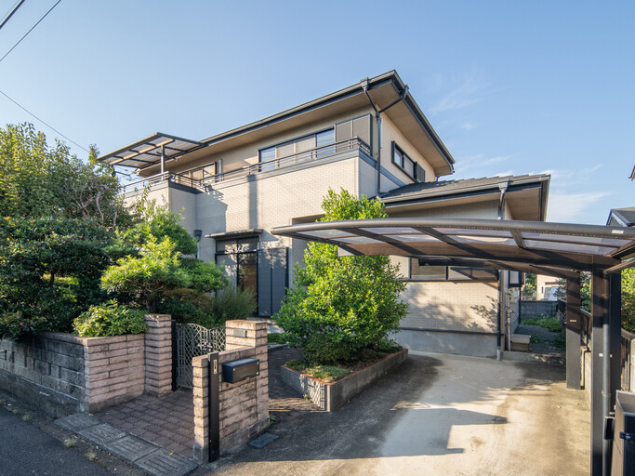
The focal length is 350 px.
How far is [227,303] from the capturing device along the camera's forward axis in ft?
27.4

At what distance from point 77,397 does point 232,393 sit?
2.73 metres

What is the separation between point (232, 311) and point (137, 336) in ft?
9.57

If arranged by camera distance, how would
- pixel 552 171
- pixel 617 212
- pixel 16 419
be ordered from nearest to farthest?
pixel 16 419
pixel 552 171
pixel 617 212

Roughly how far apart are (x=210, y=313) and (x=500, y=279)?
707cm

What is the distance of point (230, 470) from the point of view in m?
3.68

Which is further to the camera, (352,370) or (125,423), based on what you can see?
(352,370)

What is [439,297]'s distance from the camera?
946cm

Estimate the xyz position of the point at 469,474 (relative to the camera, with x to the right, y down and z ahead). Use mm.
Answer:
(1599, 2493, 3662)

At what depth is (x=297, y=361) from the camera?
6.72m

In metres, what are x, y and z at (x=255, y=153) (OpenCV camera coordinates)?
(-2.37, -3.22, 13.32)

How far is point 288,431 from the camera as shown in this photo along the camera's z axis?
4584mm

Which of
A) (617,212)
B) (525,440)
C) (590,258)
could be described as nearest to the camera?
(590,258)

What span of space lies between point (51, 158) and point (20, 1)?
3.96 m

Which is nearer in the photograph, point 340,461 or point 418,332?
point 340,461

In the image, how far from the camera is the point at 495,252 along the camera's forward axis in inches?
171

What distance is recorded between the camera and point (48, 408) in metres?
5.41

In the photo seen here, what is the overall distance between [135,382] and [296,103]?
9.07 meters

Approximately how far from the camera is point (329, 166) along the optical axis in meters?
10.2

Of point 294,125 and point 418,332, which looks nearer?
point 418,332

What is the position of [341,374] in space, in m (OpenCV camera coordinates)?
(0.41, 2.27, 5.81)

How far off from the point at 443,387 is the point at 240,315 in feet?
15.3

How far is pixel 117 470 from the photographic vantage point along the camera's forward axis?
370cm
